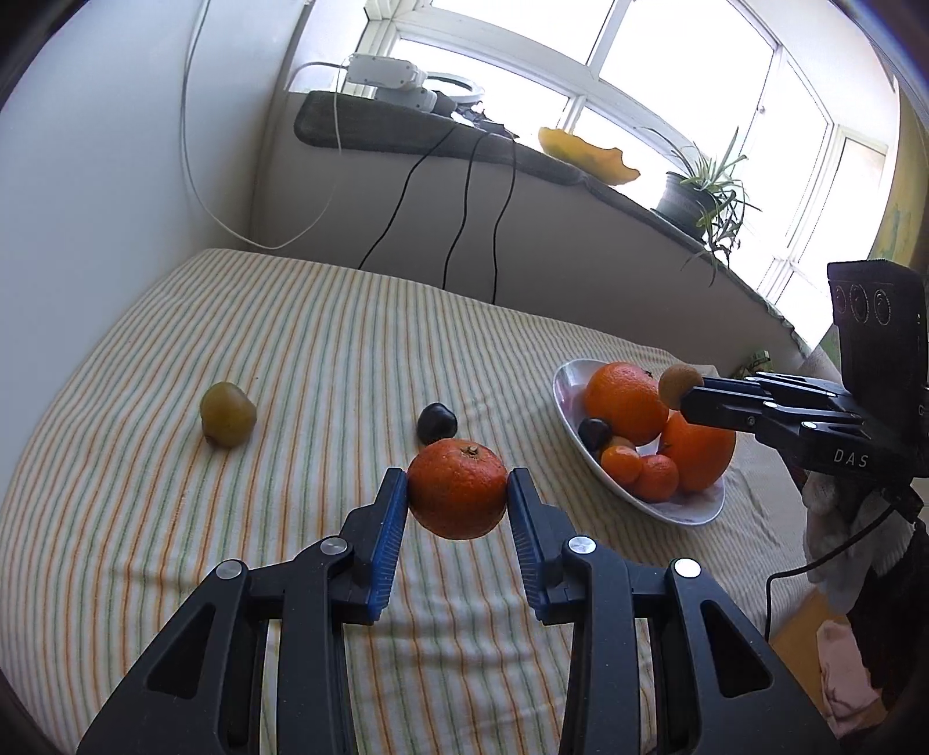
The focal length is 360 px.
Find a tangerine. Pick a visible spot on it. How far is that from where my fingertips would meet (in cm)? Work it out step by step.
Where the fingertips would meet: at (456, 479), depth ≈ 13.1 cm
Tangerine: at (456, 481), depth ≈ 11.3 cm
Ahead = object depth − fingertip depth = 11.3 − 13.1 = -1.8 cm
Right of the fingertips ≈ 0.0 cm
Down from the fingertips ≈ -0.4 cm
Distance = √(ahead² + right² + down²) = √((-1.8)² + 0.0² + (-0.4)²) = 1.8 cm
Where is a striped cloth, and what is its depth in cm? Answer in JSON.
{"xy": [182, 499], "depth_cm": 12.7}
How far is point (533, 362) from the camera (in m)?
0.334
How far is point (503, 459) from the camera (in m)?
0.229
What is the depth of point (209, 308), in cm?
23.7
